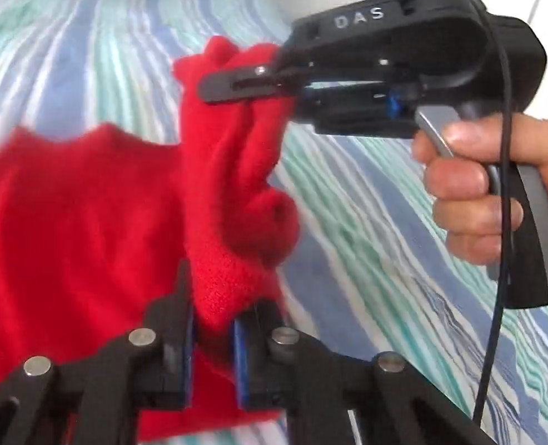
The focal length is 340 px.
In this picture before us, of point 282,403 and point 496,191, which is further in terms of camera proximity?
point 496,191

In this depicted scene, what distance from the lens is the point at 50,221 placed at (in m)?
0.198

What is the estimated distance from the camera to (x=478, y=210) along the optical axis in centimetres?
16.7

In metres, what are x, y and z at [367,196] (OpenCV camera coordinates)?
(0.130, -0.033, 0.462)

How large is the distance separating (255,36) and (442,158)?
1.021 meters

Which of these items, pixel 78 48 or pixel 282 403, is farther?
pixel 78 48

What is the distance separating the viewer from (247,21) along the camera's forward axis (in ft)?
3.673

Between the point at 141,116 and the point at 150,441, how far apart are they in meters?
0.356

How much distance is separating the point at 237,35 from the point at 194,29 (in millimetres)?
143

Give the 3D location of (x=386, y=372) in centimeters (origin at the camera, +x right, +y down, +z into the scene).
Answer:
(2.7, 3.5, 7.2)

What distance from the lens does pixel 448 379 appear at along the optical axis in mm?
283

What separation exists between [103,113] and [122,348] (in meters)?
0.359

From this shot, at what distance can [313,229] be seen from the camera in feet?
1.176

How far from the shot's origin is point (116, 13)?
76.9 cm

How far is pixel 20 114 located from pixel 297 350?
1.251ft

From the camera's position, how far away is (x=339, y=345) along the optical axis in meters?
0.264

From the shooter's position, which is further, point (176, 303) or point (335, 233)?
point (335, 233)

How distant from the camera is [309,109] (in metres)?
0.203

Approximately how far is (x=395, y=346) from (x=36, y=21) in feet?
2.835

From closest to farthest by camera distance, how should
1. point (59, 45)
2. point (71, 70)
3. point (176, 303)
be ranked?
point (176, 303)
point (71, 70)
point (59, 45)

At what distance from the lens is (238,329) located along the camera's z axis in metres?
0.088

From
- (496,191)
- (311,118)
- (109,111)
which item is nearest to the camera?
(496,191)

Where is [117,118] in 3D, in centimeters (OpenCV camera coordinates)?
(-18.0, -12.0, 35.6)
